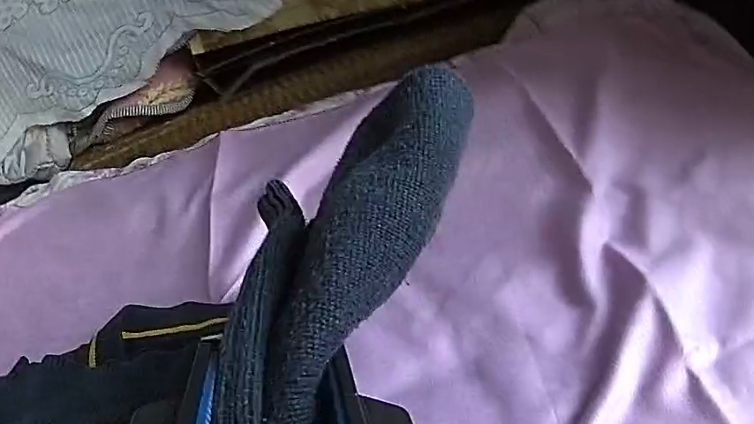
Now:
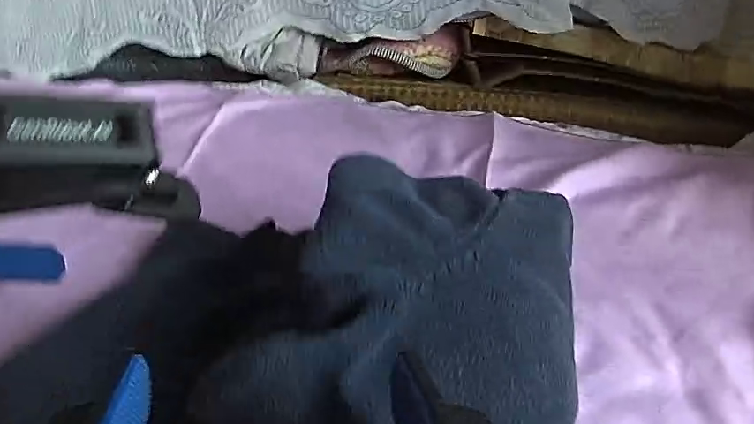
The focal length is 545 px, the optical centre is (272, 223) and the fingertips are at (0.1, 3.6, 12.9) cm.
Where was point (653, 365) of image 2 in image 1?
[416, 349]
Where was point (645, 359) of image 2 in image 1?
[405, 347]
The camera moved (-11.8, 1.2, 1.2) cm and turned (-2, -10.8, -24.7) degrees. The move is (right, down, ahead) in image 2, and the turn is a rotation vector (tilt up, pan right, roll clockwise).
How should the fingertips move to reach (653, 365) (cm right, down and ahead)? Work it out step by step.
In image 1: (416, 349)
Lens distortion: too large to triangulate
Estimated depth ≈ 23.0 cm
Right of the camera ≈ 20.3 cm
Down from the camera ≈ 7.5 cm
From the fingertips = (right, down, depth) − fingertips = (20.3, 7.5, 23.0) − (0.1, 3.6, 12.9) = (20.2, 3.9, 10.1) cm
Between the fingers? no
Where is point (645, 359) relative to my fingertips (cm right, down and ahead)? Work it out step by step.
In image 1: (405, 347)
Lens distortion: too large to triangulate
Estimated depth ≈ 23.5 cm
Right of the camera ≈ 20.0 cm
Down from the camera ≈ 7.3 cm
From the fingertips = (right, down, depth) − fingertips = (20.0, 7.3, 23.5) − (0.1, 3.6, 12.9) = (19.9, 3.7, 10.6) cm
Between the fingers? no
